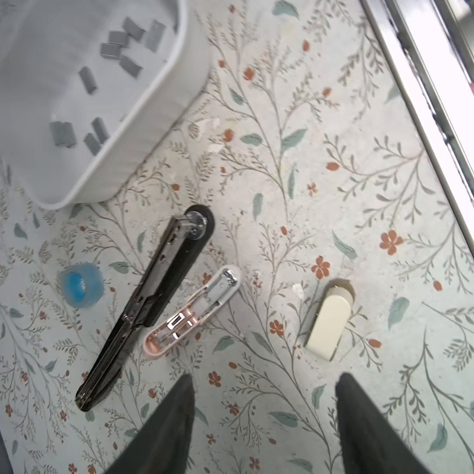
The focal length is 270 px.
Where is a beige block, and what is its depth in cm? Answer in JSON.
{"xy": [330, 320], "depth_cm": 21.4}
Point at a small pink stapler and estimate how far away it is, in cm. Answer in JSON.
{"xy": [191, 311], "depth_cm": 26.9}
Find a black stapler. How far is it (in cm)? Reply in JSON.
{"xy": [151, 303], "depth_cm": 29.3}
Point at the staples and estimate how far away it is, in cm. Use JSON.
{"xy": [113, 41], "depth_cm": 30.0}
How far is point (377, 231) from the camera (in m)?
0.233
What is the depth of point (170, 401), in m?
0.078
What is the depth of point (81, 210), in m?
0.345
